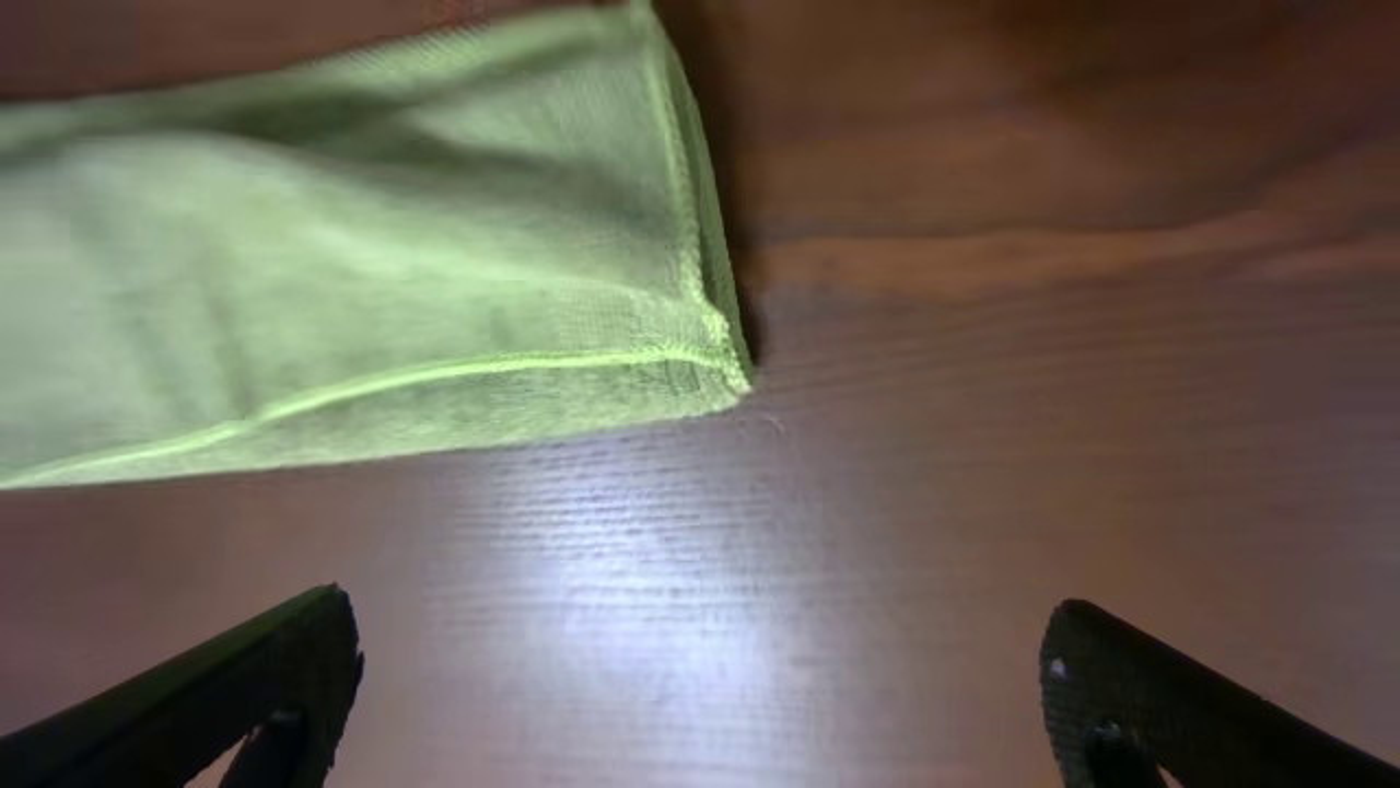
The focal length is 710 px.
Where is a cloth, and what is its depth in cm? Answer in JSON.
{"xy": [362, 255], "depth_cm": 19.0}
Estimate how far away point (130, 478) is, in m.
0.234
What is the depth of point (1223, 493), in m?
0.189
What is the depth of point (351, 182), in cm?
17.4
